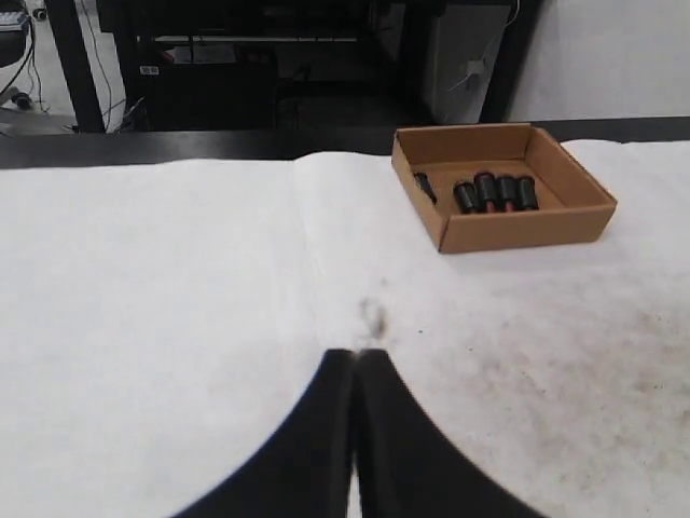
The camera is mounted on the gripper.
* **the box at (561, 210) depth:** 0.44 metres
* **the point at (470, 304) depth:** 0.40 metres
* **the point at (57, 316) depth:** 0.36 metres
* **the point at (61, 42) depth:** 1.18 metres
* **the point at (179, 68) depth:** 1.59 metres
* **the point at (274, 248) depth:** 0.44 metres
